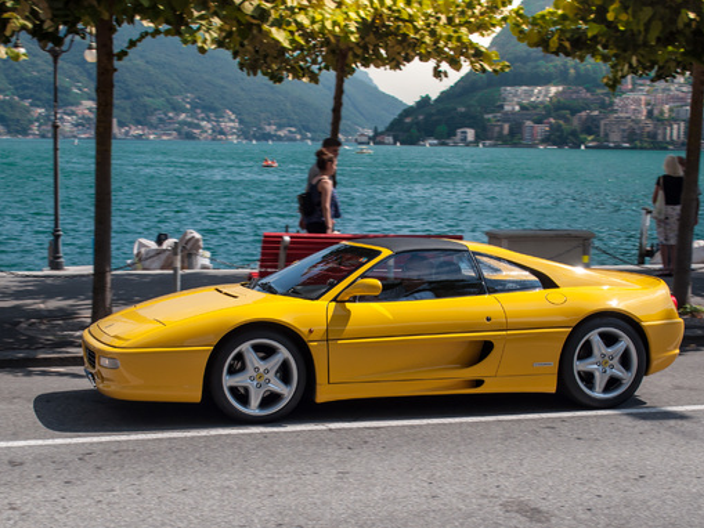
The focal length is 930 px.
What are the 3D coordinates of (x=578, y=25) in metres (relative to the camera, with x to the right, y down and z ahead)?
(2.90, -3.05, 11.93)

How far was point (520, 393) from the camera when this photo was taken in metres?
7.65

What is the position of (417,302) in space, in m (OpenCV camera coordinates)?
(0.48, 0.28, 6.85)

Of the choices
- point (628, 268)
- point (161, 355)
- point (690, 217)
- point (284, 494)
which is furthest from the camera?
point (628, 268)

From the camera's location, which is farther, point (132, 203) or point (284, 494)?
point (132, 203)

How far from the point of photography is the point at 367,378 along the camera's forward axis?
661 centimetres

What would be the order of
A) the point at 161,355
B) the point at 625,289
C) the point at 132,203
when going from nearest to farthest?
1. the point at 161,355
2. the point at 625,289
3. the point at 132,203

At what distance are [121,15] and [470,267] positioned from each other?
4.43 m

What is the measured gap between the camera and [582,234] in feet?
38.1

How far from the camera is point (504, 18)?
45.6ft

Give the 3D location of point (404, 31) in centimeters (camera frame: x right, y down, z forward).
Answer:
(75, -332, 1326)

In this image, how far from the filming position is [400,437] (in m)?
6.28

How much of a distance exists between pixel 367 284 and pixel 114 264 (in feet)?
84.0

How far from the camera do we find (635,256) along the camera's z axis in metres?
33.9

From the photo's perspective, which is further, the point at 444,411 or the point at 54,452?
the point at 444,411

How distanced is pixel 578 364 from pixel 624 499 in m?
2.09

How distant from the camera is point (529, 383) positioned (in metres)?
7.00

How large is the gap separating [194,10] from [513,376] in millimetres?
4689

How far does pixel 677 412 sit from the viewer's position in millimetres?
7164

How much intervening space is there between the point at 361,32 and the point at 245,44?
3.13 m

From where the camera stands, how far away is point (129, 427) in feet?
20.9

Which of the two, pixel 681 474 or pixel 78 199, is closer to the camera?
pixel 681 474

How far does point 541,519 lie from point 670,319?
3.19 meters
